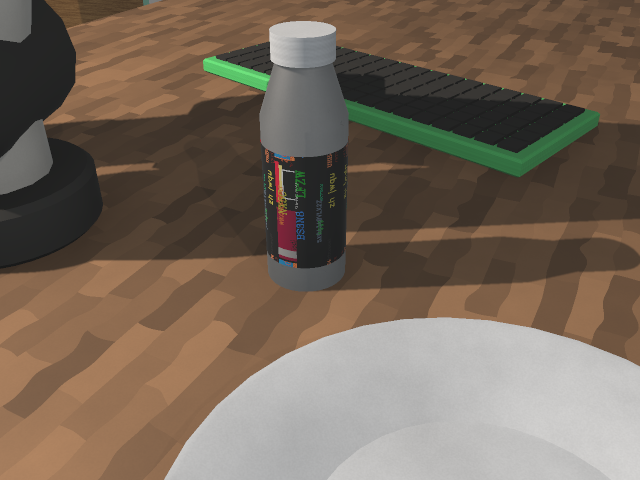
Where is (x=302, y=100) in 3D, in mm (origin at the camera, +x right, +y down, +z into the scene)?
(-8, -62, 283)

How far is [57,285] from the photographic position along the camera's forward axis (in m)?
0.339

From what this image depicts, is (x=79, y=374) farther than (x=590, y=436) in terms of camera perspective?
Yes

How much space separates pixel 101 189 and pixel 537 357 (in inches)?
11.99

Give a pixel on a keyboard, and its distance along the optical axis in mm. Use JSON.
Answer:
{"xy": [435, 108], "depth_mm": 516}

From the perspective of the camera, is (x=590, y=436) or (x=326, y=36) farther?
(x=326, y=36)

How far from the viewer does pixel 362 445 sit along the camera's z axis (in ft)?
0.798

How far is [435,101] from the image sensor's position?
20.84 inches

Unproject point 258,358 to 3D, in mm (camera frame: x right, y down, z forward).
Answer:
(-28, 55, 291)

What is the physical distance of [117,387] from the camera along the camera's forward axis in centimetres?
27.6

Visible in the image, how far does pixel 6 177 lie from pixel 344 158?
0.191 meters

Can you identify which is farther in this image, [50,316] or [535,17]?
[535,17]

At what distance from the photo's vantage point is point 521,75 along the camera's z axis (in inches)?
25.27

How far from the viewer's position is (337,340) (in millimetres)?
273

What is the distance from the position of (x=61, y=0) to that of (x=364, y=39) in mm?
3041

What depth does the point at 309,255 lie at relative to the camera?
1.057ft

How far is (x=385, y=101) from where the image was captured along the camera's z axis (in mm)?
530

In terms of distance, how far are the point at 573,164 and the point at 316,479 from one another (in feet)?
1.093
